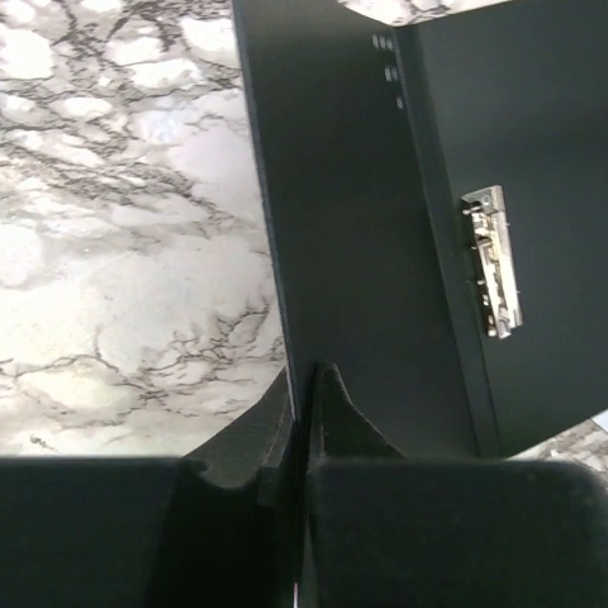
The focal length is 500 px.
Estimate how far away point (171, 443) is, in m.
0.289
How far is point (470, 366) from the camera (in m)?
0.343
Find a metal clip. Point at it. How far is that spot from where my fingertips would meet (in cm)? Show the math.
Where the fingertips would meet: pixel (311, 373), depth: about 14.9 cm
Metal clip: pixel (490, 260), depth: about 32.7 cm
Forward = object depth - fingertip depth = 32.7 - 14.9 = 17.8 cm
Right of the fingertips: about 11.0 cm
Down from the fingertips: about -5.2 cm
Distance = sqrt(forward^2 + right^2 + down^2) = sqrt(17.8^2 + 11.0^2 + (-5.2)^2) = 21.6 cm
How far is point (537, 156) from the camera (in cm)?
32.4
